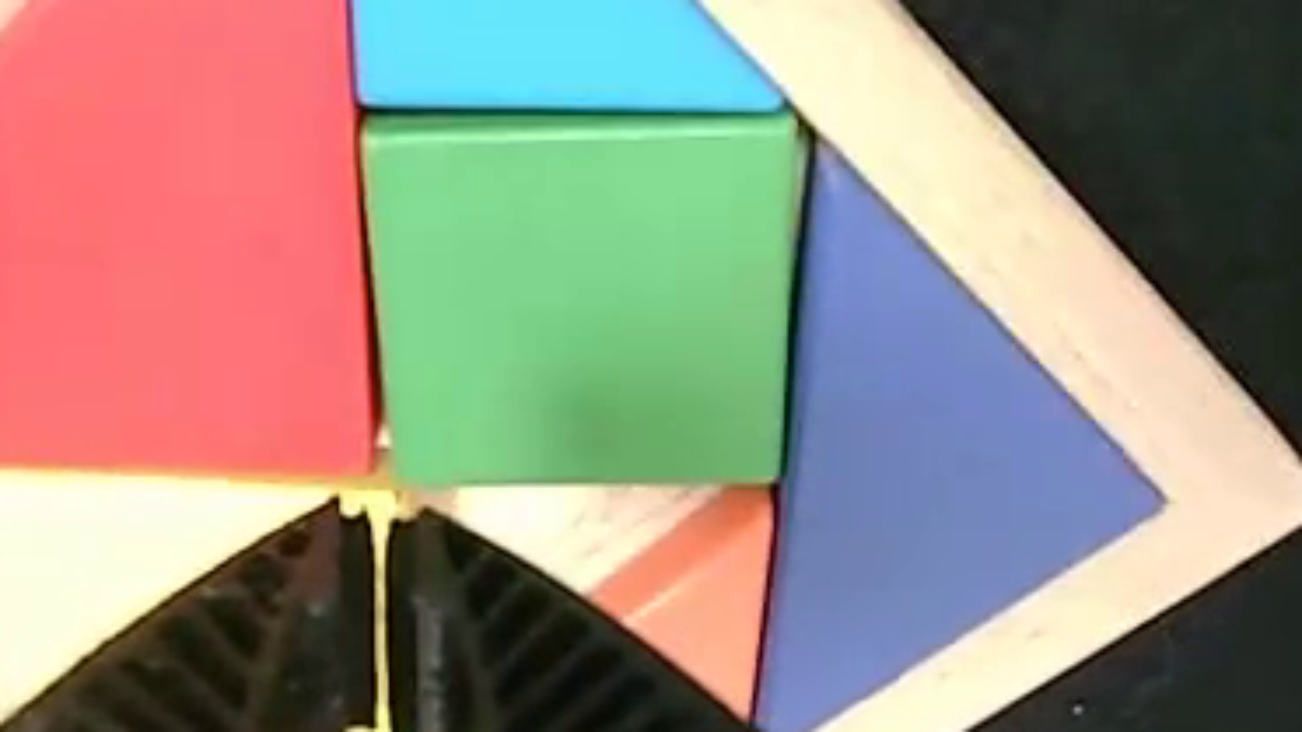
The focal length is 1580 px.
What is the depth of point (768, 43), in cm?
13.2
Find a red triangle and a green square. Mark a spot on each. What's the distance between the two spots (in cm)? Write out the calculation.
Red triangle: pixel (99, 274), depth ≈ 14.3 cm
Green square: pixel (582, 274), depth ≈ 14.0 cm
Difference in the image plane ≈ 4.3 cm
Depth difference = 14.3 - 14.0 = 0.3 cm
Distance = sqrt(difference in the image plane^2 + depth difference^2) = sqrt(4.3^2 + 0.3^2) = 4.3 cm
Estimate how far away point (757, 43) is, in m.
0.132
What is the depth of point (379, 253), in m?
0.140
